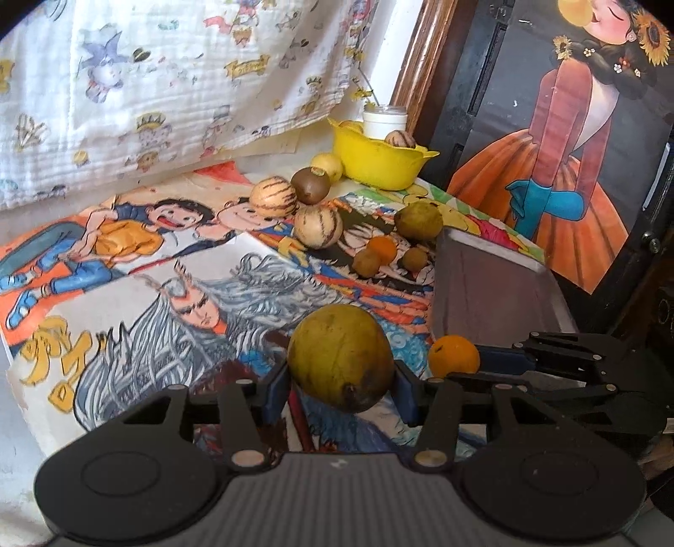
quick q: the point at [482, 96] farther from cam than the point at [320, 98]? Answer in JSON.
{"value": true}
quick q: the point at [107, 188] farther from cam than the point at [521, 201]? Answer in JSON.
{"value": false}
quick q: the point at [252, 73] farther from cam than the point at [379, 410]? Answer in JSON.
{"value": true}
Not the pixel distance, the real one: how far is the point at [379, 410] from the point at [107, 188] (centimetres)? Answer in JSON.
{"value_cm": 34.8}
What distance is the point at [535, 358] from the camera at (centimetres)? Answer in JSON.
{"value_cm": 18.9}
How far apart are the point at [535, 358] and the point at [482, 96] in real space, point to point (centimetres)? Answer in JSON.
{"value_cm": 81.4}
Distance, the point at [320, 98] to the point at [252, 73] (centimetres)? Answer in JSON.
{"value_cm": 19.9}
